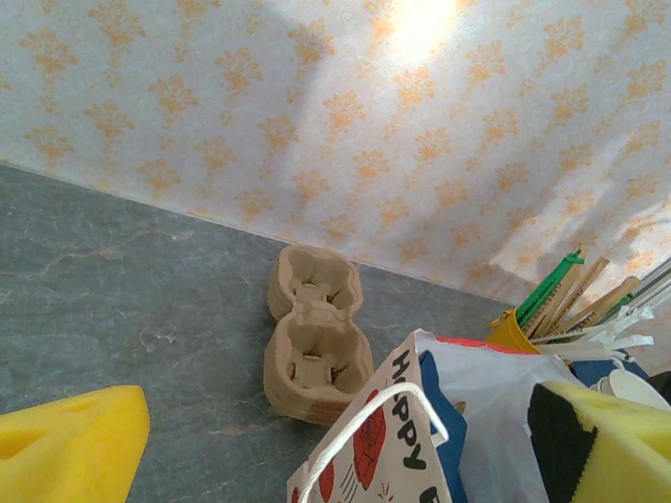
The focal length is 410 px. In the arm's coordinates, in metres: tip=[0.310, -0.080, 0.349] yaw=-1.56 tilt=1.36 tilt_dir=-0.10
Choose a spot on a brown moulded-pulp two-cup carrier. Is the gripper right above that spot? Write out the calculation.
Brown moulded-pulp two-cup carrier: at (318, 366)
Going straight down, the gripper lands: below the picture
Offset right in the picture ~ 0.110 m
Offset up in the picture ~ 0.224 m
Picture right, in the arm's axes = (cos(yaw), sin(yaw)) = (cos(-1.56), sin(-1.56)) = (0.011, -1.000)
Picture up, in the arm's axes = (-sin(yaw), cos(yaw)) = (1.000, 0.011)
Move = offset right * picture right + offset up * picture up = 0.110 * (0.011, -1.000) + 0.224 * (1.000, 0.011) = (0.225, -0.108) m
Goal = tip + move = (0.310, -0.080) + (0.225, -0.108) = (0.535, -0.188) m
Distance to move = sqrt(0.225**2 + (-0.108)**2) = 0.250 m
Lined up (within 0.02 m)? 0.250 >= 0.02, so no
